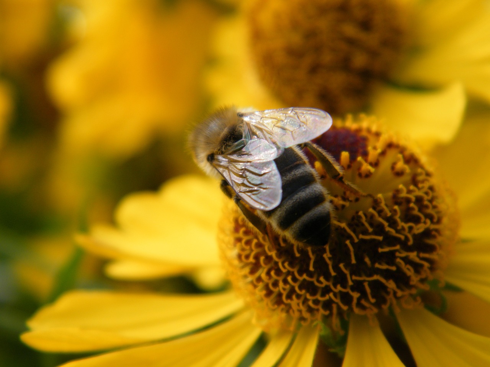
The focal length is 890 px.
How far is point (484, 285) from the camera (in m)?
0.07
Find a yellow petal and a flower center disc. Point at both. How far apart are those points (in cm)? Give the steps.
Yellow petal: pixel (122, 319), depth ≈ 7.7 cm
Flower center disc: pixel (358, 239), depth ≈ 6.5 cm
Offset in the image plane ≈ 2.0 cm
Depth offset = 7.7 − 6.5 = 1.2 cm
Distance = √(offset in the image plane² + depth offset²) = √(2.0² + 1.2²) = 2.3 cm
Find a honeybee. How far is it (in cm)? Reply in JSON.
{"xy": [271, 167], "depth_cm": 6.1}
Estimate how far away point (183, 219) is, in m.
0.09
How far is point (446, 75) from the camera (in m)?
0.08
